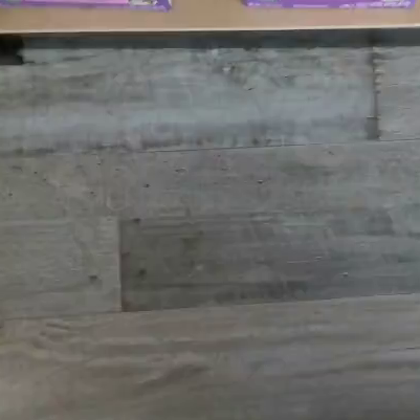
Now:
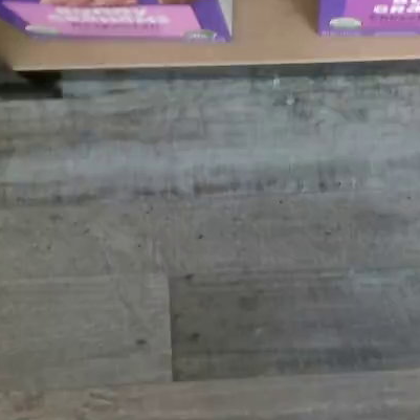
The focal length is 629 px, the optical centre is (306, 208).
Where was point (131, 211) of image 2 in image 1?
[85, 163]
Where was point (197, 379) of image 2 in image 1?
[143, 310]
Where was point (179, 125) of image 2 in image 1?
[129, 88]
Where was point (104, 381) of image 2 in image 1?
[60, 313]
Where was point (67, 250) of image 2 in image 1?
[27, 197]
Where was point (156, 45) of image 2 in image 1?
[106, 12]
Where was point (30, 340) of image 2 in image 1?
out of view
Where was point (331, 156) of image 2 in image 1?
[263, 116]
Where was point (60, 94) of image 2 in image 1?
[22, 61]
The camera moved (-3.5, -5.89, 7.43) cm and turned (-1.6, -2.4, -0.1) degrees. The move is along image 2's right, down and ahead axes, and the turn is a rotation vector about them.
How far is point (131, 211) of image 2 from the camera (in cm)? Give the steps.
In image 1: (85, 163)
Lens distortion: small
Without the rotation = (85, 163) rotated by (1.6, 2.4, 0.1) degrees = (114, 146)
Parallax in y = 146 - 211 = -65 px
Pixels from centre = 146 - 208 = -62 px
Depth = (focal length × move down - pixels from centre × move ahead) / parallax = (629 × (-5.89) - (-62) × 7.43) / (-65) = (-3704.81 - (-460.66)) / (-65) = -3244.15 / (-65) = 49.9 cm
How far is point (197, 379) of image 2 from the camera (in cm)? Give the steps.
In image 1: (143, 310)
Lens distortion: small
Without the rotation = (143, 310) rotated by (1.6, 2.4, 0.1) degrees = (171, 291)
Parallax in y = 291 - 379 = -88 px
Pixels from centre = 291 - 208 = 83 px
Depth = (focal length × move down - pixels from centre × move ahead) / parallax = (629 × (-5.89) - 83 × 7.43) / (-88) = (-3704.81 - 616.69) / (-88) = -4321.5 / (-88) = 49.1 cm
